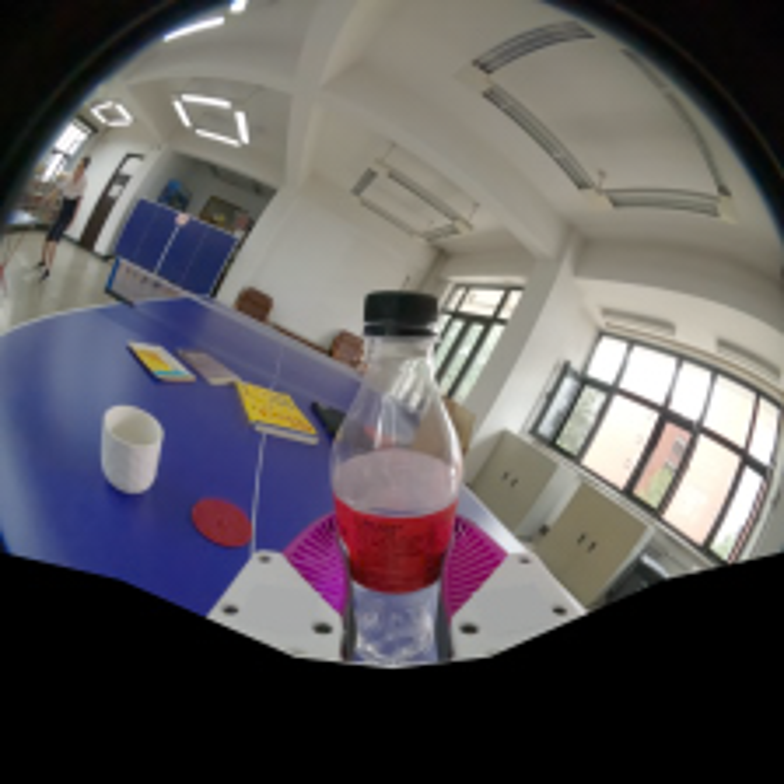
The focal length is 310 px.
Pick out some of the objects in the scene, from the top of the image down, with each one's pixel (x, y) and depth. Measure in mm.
brown chair: [257, 306], 5308 mm
brown chair: [348, 348], 6184 mm
yellow book: [155, 358], 627 mm
gray notebook: [215, 372], 806 mm
yellow book: [267, 411], 764 mm
black object: [330, 421], 968 mm
beige cabinet: [516, 470], 3040 mm
red round coaster: [218, 519], 338 mm
beige cabinet: [593, 537], 2008 mm

